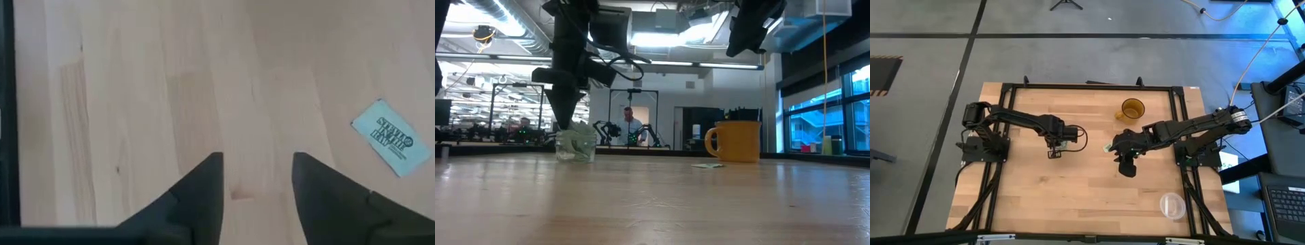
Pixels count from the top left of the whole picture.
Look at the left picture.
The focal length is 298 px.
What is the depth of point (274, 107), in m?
0.270
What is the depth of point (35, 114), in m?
0.316
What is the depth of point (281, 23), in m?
0.282
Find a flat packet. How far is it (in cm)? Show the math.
Position in the image: (391, 137)
Opposite edges: (366, 109), (418, 166)
Apparent size = √((418 − 366)² + (166 − 109)²) = 77 px
Real size ≈ 6.1 cm
Depth = focal length × real size ÷ apparent size = 298 × 6.1 ÷ 77 = 23.6 cm
